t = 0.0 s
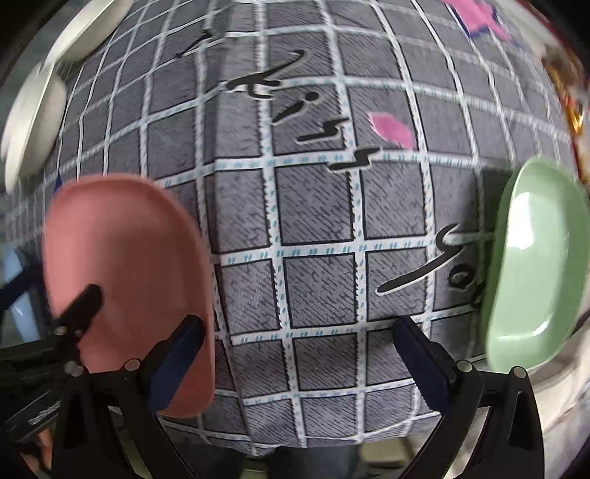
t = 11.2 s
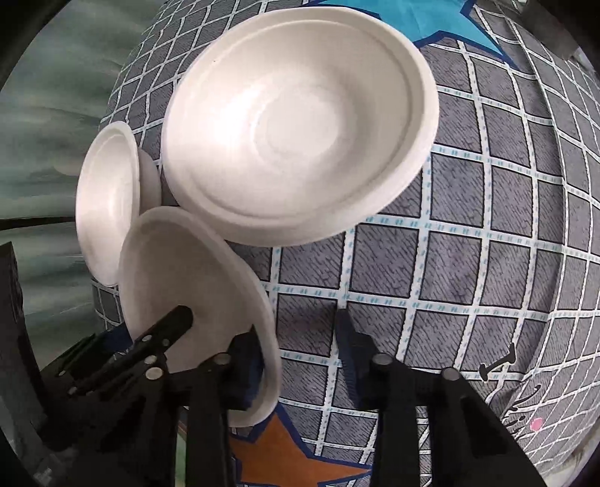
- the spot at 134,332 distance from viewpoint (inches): 5.1
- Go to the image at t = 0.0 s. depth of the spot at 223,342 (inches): 4.1
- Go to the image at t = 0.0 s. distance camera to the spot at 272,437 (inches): 4.4
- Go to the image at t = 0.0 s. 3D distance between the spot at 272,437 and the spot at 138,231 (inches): 6.1
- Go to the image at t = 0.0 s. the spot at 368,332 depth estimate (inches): 4.0
